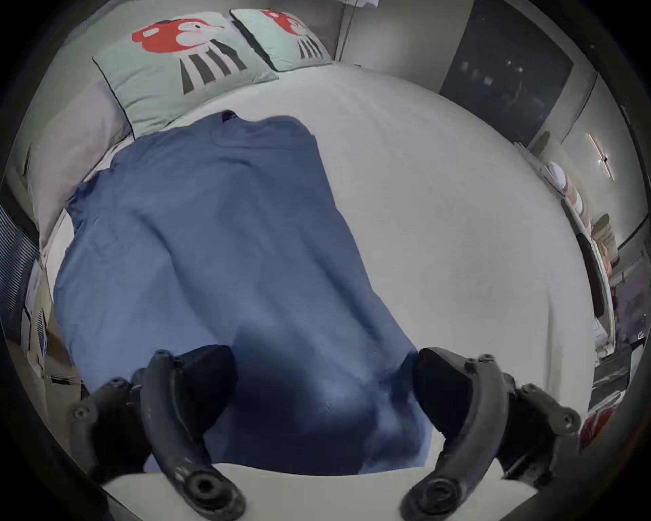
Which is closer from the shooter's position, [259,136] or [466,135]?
[259,136]

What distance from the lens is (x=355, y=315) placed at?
0.114m

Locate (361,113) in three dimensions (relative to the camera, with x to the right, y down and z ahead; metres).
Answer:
(0.064, -0.268, 0.281)

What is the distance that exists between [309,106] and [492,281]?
14.89 inches

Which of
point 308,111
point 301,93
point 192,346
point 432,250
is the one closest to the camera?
point 192,346

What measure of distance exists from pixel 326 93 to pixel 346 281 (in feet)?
1.437

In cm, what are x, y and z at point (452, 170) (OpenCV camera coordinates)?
(19.5, -13.8, 23.4)

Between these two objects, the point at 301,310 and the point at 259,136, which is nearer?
the point at 301,310

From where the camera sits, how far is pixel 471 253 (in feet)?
0.540

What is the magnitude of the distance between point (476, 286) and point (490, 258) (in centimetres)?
5.2

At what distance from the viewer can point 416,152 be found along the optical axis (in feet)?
0.777

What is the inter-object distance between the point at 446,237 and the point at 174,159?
305 millimetres

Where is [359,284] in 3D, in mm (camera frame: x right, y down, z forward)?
(22, 16, 125)

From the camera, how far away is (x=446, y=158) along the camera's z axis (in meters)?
0.251

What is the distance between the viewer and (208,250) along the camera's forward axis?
0.120 meters

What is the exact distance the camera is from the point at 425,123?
31.7 cm

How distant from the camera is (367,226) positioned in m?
0.161

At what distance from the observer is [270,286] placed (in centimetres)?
11.6

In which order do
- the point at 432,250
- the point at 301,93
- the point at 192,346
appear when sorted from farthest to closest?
the point at 301,93 > the point at 432,250 > the point at 192,346

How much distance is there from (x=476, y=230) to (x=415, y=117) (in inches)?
12.53

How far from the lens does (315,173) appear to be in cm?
16.2

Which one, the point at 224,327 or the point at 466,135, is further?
the point at 466,135

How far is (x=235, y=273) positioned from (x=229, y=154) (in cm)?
12.7
